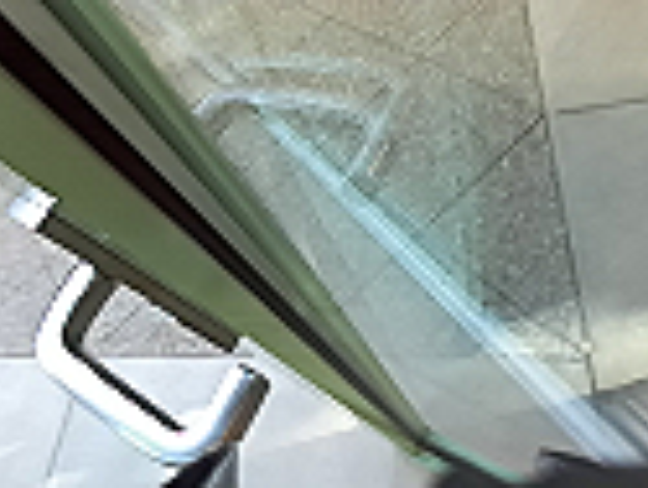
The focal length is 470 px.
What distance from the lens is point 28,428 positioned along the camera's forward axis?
1.406m

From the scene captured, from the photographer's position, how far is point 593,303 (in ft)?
3.783

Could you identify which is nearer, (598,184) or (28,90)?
(28,90)

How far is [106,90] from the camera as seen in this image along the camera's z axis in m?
0.171

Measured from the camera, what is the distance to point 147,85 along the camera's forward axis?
0.635 feet

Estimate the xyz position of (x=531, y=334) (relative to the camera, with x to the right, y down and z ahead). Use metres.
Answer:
(0.518, 0.227, 1.170)

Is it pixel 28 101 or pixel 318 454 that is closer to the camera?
pixel 28 101

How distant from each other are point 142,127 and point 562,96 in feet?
5.009

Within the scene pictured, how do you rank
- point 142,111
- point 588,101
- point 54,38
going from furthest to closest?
point 588,101 > point 142,111 > point 54,38

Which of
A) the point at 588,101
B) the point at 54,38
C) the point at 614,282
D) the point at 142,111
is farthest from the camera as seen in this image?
the point at 588,101

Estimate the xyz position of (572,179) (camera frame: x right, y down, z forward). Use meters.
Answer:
(0.697, -0.182, 1.310)

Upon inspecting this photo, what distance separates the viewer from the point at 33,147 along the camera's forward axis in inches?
7.02

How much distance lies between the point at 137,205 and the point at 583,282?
4.025ft

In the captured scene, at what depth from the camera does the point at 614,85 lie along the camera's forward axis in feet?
4.570

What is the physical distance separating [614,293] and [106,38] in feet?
4.179

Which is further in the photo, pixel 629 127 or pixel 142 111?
pixel 629 127

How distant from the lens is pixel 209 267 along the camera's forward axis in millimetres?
274

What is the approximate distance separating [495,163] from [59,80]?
1361 mm

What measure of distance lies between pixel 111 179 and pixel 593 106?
1536 mm

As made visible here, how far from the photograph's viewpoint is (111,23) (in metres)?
0.178

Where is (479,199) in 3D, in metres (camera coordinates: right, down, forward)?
(0.426, -0.121, 1.285)

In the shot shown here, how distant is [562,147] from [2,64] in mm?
1467

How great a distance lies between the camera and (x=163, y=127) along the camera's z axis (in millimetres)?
204
